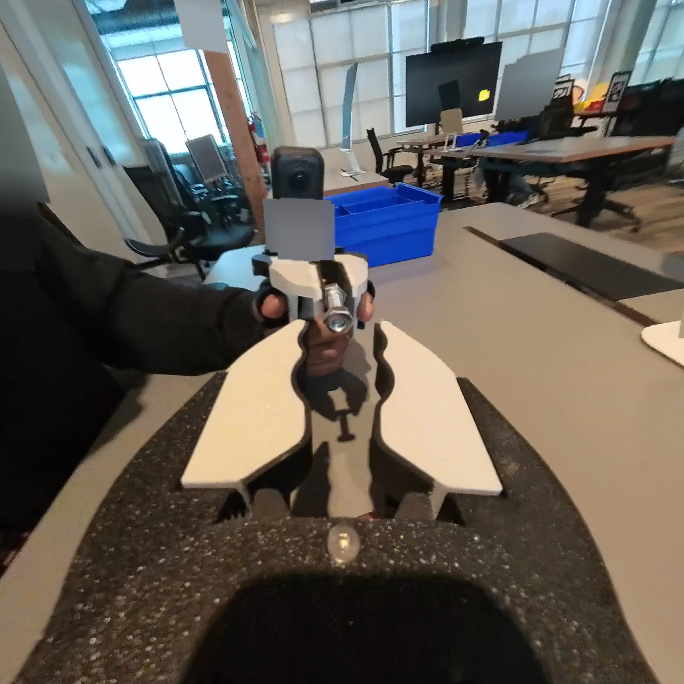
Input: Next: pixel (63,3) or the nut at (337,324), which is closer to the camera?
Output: nut at (337,324)
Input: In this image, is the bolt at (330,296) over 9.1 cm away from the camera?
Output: yes
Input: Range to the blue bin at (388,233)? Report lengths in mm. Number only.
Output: 503
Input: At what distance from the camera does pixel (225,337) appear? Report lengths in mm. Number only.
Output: 329
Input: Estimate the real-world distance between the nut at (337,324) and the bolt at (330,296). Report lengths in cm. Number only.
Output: 1.9
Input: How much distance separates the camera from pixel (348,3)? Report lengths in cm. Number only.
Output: 459.7
